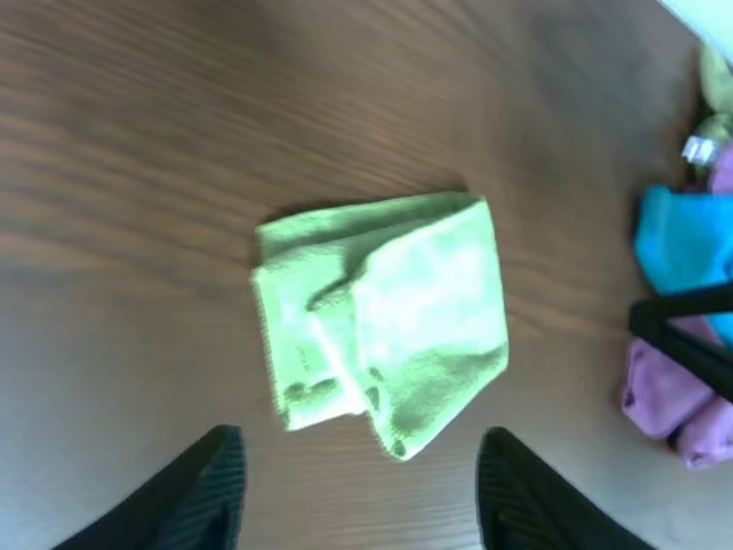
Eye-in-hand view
Find the distance between the surface at (28, 66) and the camera. Answer in m.
Answer:
~0.206 m
Need the closer of the surface at (93, 177) and the surface at (222, 214) to the camera.
Answer:
the surface at (93, 177)
In three-dimensional space, how far apart are the surface at (93, 177) and the surface at (269, 133), in m?
Answer:
~0.092 m
What's the camera depth reading for the surface at (269, 133), in m?
Answer:
~0.270 m
